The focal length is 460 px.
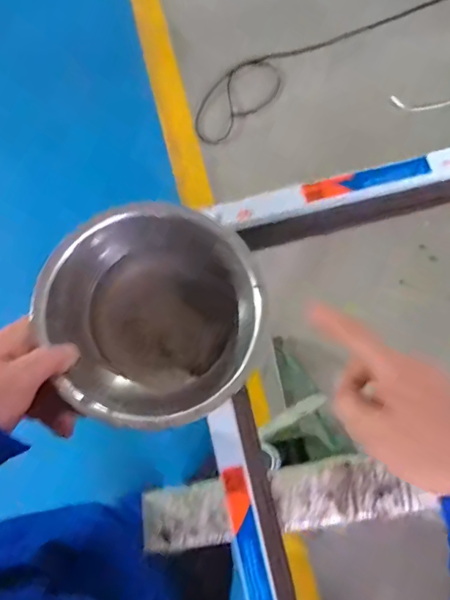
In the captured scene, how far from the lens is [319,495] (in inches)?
21.19

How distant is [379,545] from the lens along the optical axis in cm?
123.0

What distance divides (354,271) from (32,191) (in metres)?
1.336

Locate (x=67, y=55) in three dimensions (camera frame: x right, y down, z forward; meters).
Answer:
(-0.619, -0.963, 1.807)

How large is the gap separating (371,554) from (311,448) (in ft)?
2.195

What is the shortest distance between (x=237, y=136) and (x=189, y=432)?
3.576 ft

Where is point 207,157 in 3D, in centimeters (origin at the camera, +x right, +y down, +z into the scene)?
(-5.6, -46.6, 149.9)

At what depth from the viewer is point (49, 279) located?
0.407 m

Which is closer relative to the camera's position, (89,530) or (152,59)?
(89,530)

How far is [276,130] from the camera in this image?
174.0cm

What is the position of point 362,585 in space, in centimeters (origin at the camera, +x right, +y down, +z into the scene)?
(36.6, 76.1, 122.3)

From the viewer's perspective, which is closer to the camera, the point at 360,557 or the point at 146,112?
the point at 360,557

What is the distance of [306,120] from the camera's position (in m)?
1.762

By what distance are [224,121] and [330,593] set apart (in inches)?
57.31

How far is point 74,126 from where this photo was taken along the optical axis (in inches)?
75.84

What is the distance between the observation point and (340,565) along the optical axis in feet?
4.259

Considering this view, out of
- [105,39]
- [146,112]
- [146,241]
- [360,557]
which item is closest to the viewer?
[146,241]

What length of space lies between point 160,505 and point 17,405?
262 millimetres

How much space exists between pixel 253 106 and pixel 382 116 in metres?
0.541

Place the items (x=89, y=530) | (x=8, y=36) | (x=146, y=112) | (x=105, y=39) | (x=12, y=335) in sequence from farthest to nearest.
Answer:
(x=146, y=112) > (x=105, y=39) > (x=8, y=36) > (x=89, y=530) > (x=12, y=335)

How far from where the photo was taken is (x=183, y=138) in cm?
159.7

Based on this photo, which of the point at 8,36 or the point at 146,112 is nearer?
the point at 8,36

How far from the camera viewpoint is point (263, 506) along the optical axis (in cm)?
53.8
